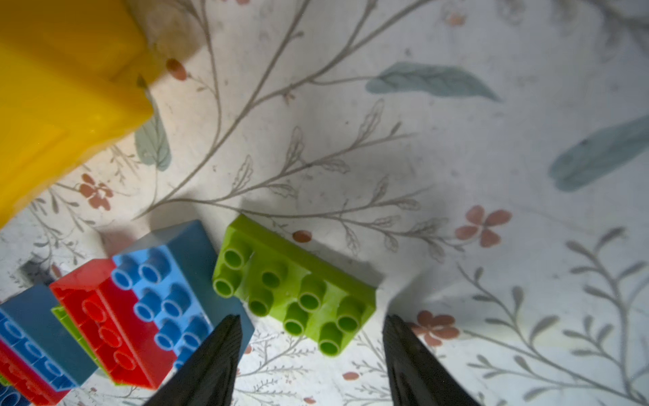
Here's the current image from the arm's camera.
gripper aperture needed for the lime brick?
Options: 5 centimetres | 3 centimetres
3 centimetres

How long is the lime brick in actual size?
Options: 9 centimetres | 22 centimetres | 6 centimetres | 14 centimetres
6 centimetres

